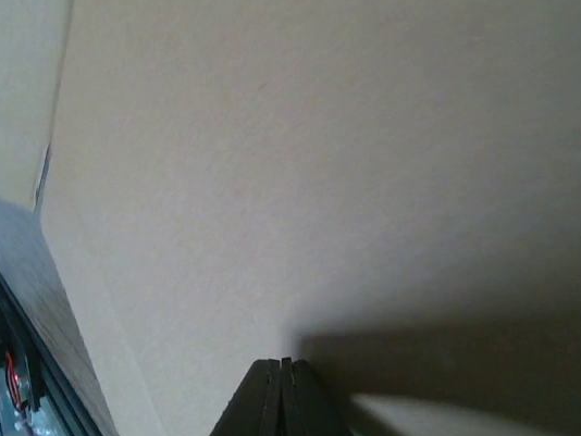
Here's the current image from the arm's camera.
I'd like the distance from the camera to pixel 311,215. No need to be exact. Answer: About 92 mm
How far from the camera would you say pixel 301,76 is? No need to be exact. Answer: About 89 mm
Pixel 380,296 or pixel 88,67: which one is nearer the camera? Answer: Pixel 380,296
What depth does the camera see pixel 336,106 at? No need to be exact. Answer: About 83 mm
Find out if pixel 477,134 is farther than 80 mm from the camera
Answer yes or no. Answer: No
